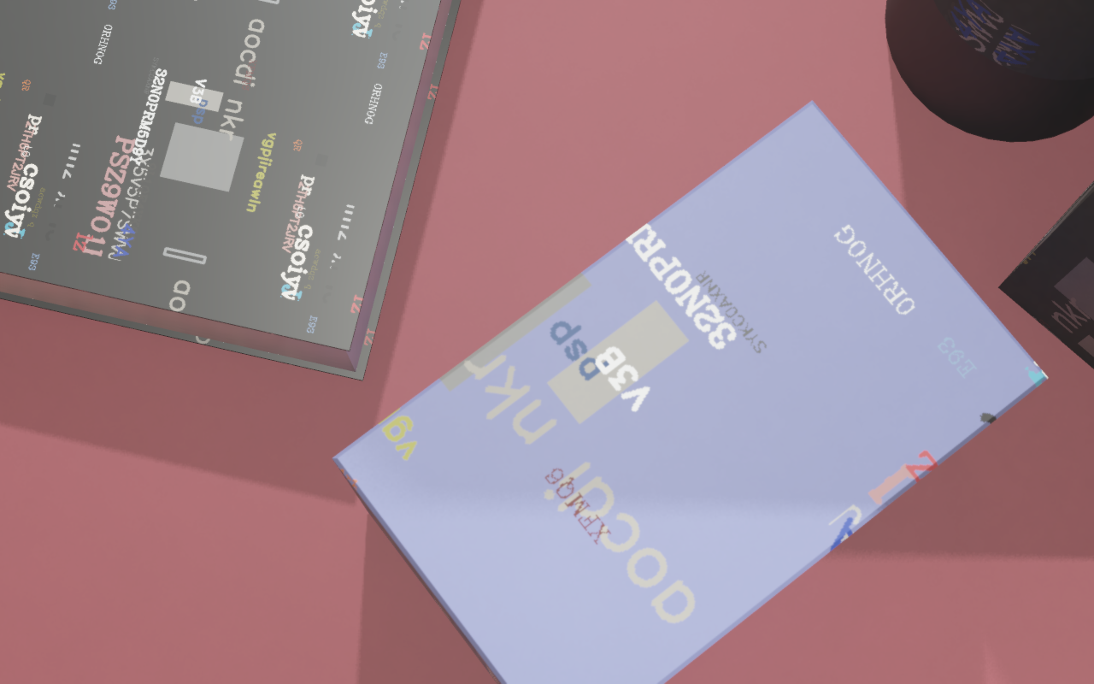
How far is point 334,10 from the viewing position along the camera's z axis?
1.295 ft

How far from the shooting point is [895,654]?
39.5 centimetres

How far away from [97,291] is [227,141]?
43mm

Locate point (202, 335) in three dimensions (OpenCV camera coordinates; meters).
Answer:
(-0.079, -0.001, 0.407)

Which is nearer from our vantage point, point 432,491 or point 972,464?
point 432,491

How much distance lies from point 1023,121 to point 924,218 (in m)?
0.031

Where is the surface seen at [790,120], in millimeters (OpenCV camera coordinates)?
(47, -43, 345)

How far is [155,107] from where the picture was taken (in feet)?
1.277

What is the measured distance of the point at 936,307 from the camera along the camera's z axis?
337mm

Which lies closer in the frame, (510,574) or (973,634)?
(510,574)

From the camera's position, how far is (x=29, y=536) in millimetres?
399

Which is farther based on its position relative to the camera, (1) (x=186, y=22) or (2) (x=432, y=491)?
(1) (x=186, y=22)

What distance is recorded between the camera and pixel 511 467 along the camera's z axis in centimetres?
32.9

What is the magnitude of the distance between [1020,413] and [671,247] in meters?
0.114

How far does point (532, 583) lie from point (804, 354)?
0.067m

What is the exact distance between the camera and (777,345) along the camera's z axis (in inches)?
13.18

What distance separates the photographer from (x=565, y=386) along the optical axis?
333 millimetres

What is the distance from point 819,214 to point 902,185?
3.39 inches

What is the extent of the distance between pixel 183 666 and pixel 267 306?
8.3cm

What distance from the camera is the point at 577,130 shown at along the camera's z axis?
42.2 cm

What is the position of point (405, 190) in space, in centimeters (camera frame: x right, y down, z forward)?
(-3.3, -3.6, 41.8)
